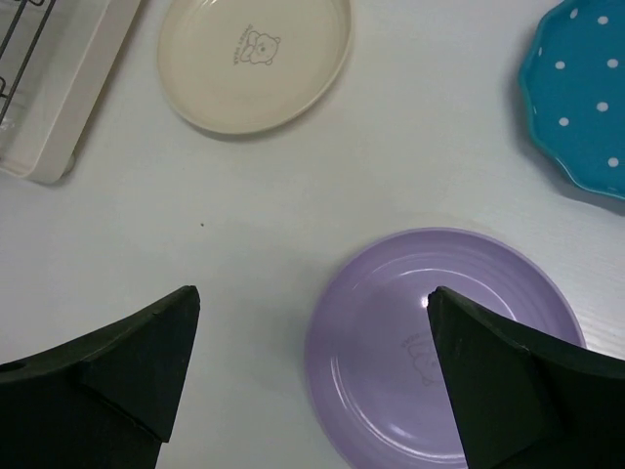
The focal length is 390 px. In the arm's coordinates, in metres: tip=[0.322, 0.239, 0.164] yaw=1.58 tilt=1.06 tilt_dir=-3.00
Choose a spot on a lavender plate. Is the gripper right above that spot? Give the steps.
Lavender plate: pixel (376, 385)
Spot straight below the gripper: (365, 304)
Offset right in the picture ≈ 0.006 m
Offset up in the picture ≈ -0.063 m
Picture right, in the arm's axes = (cos(yaw), sin(yaw)) = (cos(1.58), sin(1.58)) = (-0.009, 1.000)
Picture up, in the arm's axes = (-sin(yaw), cos(yaw)) = (-1.000, -0.009)
Move = offset right × picture right + offset up × picture up = 0.006 × (-0.009, 1.000) + (-0.063) × (-1.000, -0.009) = (0.063, 0.007) m
Target = tip + move = (0.322, 0.239) + (0.063, 0.007) = (0.385, 0.246) m
Length of the move = √(0.063² + 0.007²) = 0.063 m
Lined up (within 0.02 m)? 0.063 ≥ 0.02, so no
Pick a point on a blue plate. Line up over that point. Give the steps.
Blue plate: pixel (571, 75)
Spot straight below the gripper: (365, 304)
Offset right in the picture ≈ 0.172 m
Offset up in the picture ≈ 0.176 m
Picture right, in the arm's axes = (cos(yaw), sin(yaw)) = (cos(1.58), sin(1.58)) = (-0.009, 1.000)
Picture up, in the arm's axes = (-sin(yaw), cos(yaw)) = (-1.000, -0.009)
Move = offset right × picture right + offset up × picture up = 0.172 × (-0.009, 1.000) + 0.176 × (-1.000, -0.009) = (-0.178, 0.170) m
Target = tip + move = (0.322, 0.239) + (-0.178, 0.170) = (0.144, 0.409) m
Length of the move = √((-0.178)² + 0.170²) = 0.246 m
Already lined up (within 0.02 m)? 0.246 ≥ 0.02, so no
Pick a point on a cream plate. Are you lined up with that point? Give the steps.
Cream plate: pixel (246, 63)
Spot straight below the gripper: (365, 304)
Offset right in the picture ≈ -0.108 m
Offset up in the picture ≈ 0.235 m
Picture right, in the arm's axes = (cos(yaw), sin(yaw)) = (cos(1.58), sin(1.58)) = (-0.009, 1.000)
Picture up, in the arm's axes = (-sin(yaw), cos(yaw)) = (-1.000, -0.009)
Move = offset right × picture right + offset up × picture up = -0.108 × (-0.009, 1.000) + 0.235 × (-1.000, -0.009) = (-0.234, -0.110) m
Target = tip + move = (0.322, 0.239) + (-0.234, -0.110) = (0.088, 0.129) m
Length of the move = √((-0.234)² + (-0.110)²) = 0.259 m
Lined up (within 0.02 m)? 0.259 ≥ 0.02, so no
